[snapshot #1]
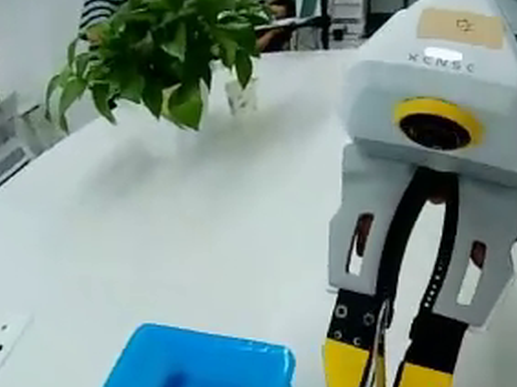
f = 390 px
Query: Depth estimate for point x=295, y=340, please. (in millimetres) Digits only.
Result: 287
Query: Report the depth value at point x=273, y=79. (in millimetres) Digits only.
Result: 1180
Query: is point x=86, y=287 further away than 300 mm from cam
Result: yes
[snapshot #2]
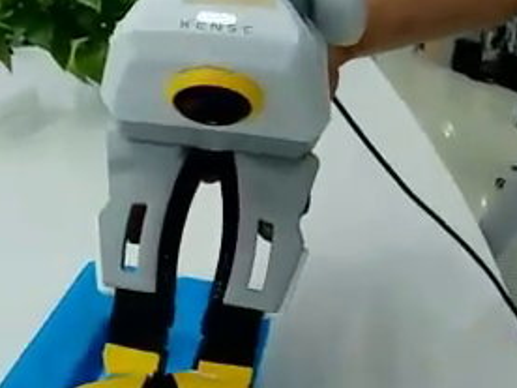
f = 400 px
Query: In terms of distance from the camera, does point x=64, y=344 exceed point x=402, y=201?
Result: no
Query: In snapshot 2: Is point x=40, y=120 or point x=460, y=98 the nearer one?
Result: point x=40, y=120
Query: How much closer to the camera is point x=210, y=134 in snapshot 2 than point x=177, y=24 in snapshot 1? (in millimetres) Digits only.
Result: 385
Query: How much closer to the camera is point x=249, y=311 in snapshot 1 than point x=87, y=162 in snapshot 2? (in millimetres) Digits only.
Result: 136
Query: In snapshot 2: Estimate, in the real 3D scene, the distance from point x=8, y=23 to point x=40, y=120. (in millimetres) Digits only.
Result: 181
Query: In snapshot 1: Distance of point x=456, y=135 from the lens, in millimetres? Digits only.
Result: 104
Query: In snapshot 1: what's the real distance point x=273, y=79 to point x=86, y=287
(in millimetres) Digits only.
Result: 922
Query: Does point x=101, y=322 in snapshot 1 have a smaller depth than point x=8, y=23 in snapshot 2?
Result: yes
